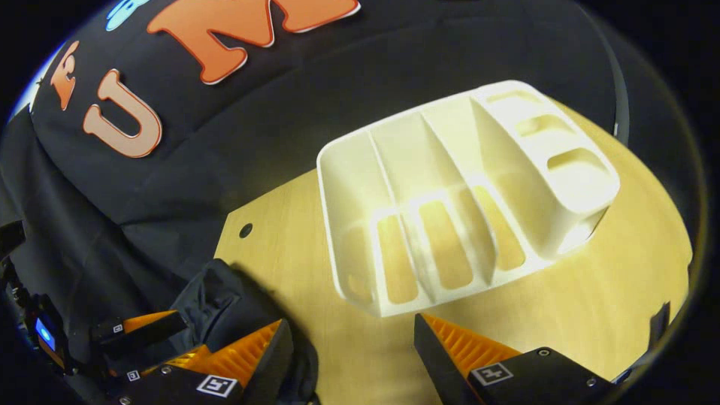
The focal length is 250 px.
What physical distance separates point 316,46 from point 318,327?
57.3 cm

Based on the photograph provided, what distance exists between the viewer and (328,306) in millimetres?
365

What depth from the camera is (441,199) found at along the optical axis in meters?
0.401

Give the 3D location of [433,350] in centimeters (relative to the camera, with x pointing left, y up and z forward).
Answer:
(-4.2, -9.0, 10.5)

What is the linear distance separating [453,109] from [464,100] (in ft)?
0.077

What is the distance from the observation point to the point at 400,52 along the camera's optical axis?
39.9cm

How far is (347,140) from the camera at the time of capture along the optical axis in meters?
0.333

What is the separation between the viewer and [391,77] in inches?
17.84

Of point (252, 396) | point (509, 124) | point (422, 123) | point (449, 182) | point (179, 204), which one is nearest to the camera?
point (252, 396)

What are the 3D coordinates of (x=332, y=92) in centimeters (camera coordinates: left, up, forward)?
(5.4, 27.0, 47.3)

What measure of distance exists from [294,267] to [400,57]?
0.536 m

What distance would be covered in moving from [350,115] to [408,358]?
0.544 meters

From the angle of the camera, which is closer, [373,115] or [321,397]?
[321,397]

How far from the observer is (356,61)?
1.348 ft

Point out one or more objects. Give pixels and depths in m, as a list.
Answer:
- schoolbag (219,305): 0.357 m

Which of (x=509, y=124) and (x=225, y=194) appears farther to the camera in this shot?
(x=225, y=194)

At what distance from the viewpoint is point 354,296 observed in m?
0.248

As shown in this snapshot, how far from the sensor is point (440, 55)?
1.321ft
